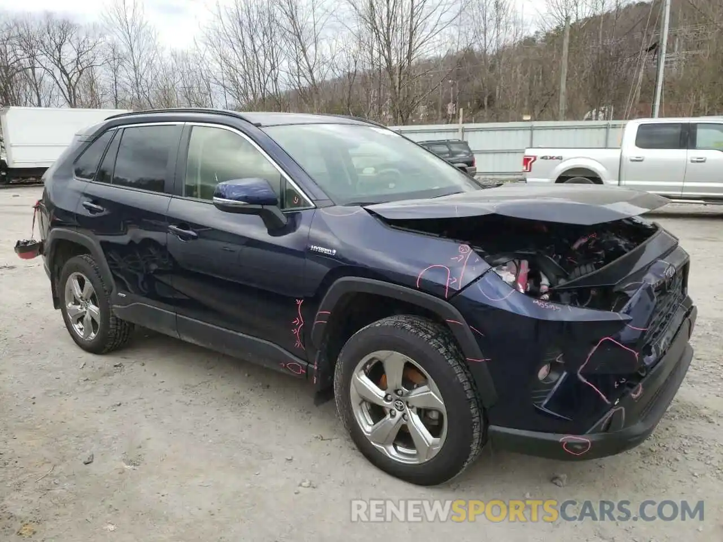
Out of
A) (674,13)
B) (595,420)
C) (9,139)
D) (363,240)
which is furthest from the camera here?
(674,13)

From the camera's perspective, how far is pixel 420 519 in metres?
2.56

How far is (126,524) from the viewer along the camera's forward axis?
100 inches

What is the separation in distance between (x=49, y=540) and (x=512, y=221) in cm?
249

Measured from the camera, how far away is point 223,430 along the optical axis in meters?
3.35

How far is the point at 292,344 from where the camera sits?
3104 mm

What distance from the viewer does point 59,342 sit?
4.83 metres

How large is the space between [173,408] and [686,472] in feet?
9.78

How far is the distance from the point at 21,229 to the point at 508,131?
15.9 m

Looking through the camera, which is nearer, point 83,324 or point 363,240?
point 363,240

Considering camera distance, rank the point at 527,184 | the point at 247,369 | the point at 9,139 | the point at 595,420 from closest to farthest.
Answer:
the point at 595,420 < the point at 527,184 < the point at 247,369 < the point at 9,139

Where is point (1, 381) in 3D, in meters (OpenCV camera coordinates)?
(-2.63, 0.81, 4.09)

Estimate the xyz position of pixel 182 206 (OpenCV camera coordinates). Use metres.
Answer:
(-1.14, -0.41, 3.55)

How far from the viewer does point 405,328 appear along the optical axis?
2.60 m

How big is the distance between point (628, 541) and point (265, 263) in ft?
7.11

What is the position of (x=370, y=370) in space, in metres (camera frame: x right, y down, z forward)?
(0.04, 0.50, 2.80)

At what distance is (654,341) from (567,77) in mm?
31494

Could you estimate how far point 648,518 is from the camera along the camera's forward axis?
2.52 meters

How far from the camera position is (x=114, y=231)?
13.0 ft

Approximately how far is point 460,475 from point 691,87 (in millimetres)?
28428

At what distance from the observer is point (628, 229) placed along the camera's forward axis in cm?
321

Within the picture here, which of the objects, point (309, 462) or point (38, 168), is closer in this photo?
point (309, 462)

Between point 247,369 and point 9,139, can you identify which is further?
point 9,139
